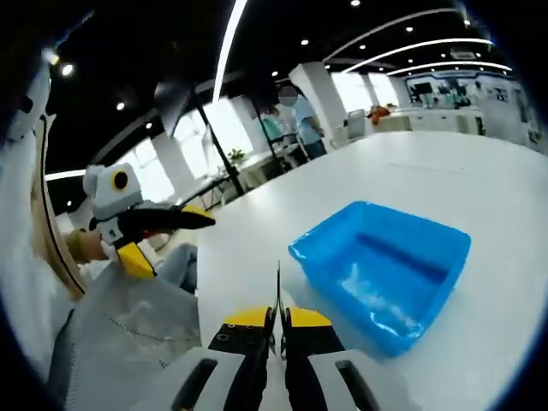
depth to pixel x=149, y=130 - 123 inches
camera depth of pixel x=208, y=324 - 8 inches
distance camera to pixel x=394, y=85 - 151 inches
